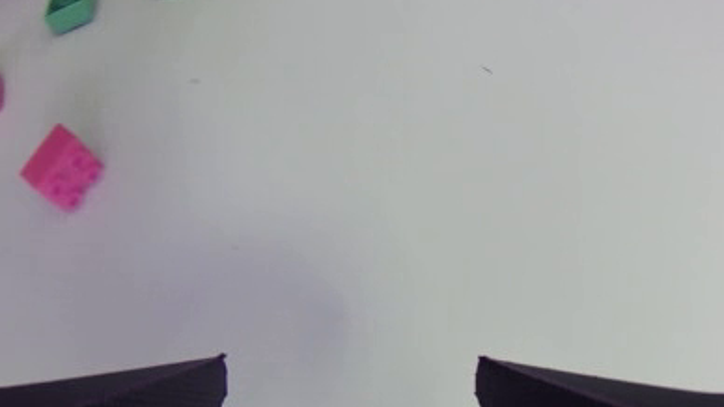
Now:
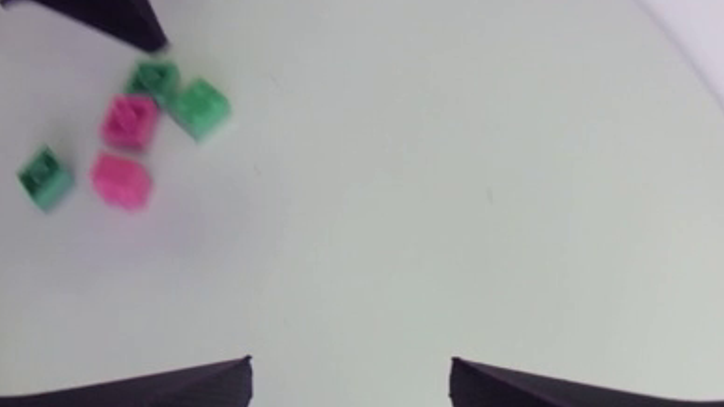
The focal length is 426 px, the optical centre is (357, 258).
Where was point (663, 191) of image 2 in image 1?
[680, 63]
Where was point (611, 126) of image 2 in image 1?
out of view
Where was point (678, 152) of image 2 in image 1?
[685, 26]
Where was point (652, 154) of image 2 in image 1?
[658, 25]
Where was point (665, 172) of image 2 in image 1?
[677, 44]
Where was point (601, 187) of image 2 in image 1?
[610, 56]
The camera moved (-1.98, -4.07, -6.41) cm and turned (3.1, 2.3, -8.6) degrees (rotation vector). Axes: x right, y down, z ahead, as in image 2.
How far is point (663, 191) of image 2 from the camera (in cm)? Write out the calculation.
In image 1: (680, 63)
Lens distortion: too large to triangulate
Depth ≈ 32.3 cm
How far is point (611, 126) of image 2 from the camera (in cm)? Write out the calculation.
In image 1: out of view, so can't triangulate
Depth ≈ 33.2 cm
